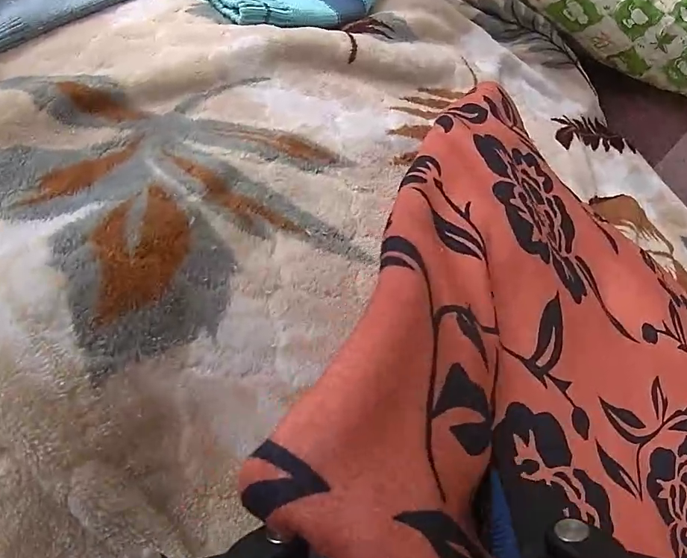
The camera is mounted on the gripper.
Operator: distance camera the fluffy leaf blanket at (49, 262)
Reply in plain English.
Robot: Maybe 10.5 cm.
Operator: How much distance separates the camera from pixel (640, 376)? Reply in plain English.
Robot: I'd say 16.4 cm.
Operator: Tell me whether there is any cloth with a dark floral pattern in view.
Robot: Yes, there is a cloth with a dark floral pattern.
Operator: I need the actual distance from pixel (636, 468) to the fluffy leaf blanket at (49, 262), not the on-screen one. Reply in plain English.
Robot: About 20.6 cm.
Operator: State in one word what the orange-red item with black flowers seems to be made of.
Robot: Fabric
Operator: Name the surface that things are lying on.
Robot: A plush, patterned blanket
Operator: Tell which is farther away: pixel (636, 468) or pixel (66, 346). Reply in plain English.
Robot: That's pixel (636, 468).
